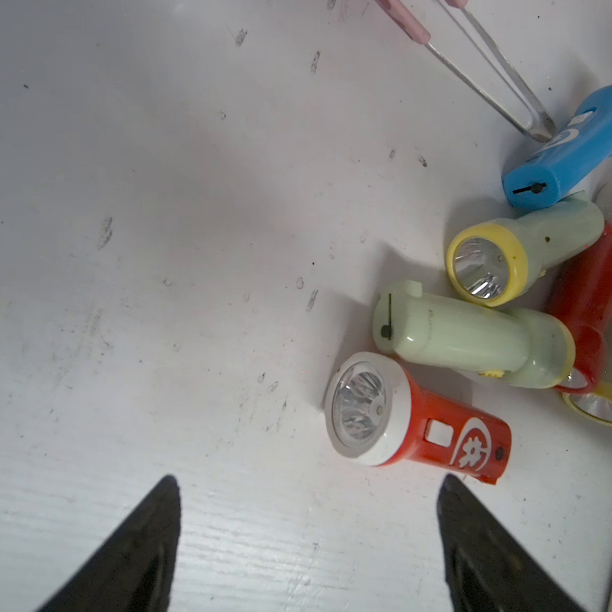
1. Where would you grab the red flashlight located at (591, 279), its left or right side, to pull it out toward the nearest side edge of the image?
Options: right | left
right
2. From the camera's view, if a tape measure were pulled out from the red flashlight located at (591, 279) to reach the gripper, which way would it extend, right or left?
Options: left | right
left
